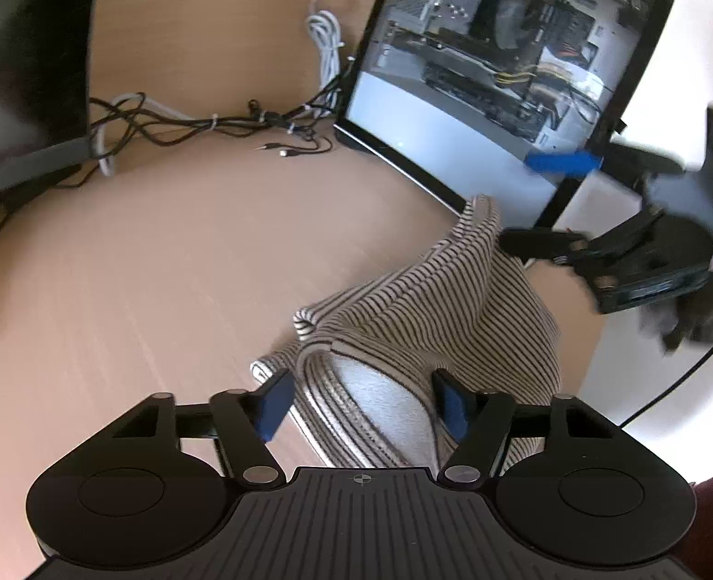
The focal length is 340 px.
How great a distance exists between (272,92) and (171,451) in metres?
0.523

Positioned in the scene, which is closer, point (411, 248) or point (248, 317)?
point (248, 317)

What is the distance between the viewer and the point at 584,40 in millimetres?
207

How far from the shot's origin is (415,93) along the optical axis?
385 millimetres

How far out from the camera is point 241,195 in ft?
1.100

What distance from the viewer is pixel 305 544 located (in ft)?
0.137

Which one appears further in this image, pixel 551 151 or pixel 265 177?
pixel 265 177

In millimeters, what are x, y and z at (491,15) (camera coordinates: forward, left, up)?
(271, -150, 308)

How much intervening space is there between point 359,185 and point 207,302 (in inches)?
10.07

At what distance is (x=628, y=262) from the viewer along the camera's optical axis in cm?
11.2

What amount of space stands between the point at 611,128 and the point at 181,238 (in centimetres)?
40.3

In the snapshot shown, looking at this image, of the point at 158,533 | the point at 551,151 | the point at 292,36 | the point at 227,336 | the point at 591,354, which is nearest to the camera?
the point at 158,533

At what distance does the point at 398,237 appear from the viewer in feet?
1.186

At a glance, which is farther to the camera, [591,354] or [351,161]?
[351,161]

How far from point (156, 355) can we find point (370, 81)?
1.444 feet

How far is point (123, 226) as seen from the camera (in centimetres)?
25.6

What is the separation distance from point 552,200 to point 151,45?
0.497 meters

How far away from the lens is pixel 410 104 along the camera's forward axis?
1.305 ft

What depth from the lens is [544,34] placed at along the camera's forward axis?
23.7cm

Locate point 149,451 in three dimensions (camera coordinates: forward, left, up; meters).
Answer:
(0.061, 0.047, -0.036)

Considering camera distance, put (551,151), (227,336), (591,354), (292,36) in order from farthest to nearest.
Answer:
1. (292,36)
2. (591,354)
3. (551,151)
4. (227,336)

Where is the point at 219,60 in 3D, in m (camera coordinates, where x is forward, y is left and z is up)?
(0.362, 0.185, 0.311)

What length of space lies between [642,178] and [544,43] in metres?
0.210
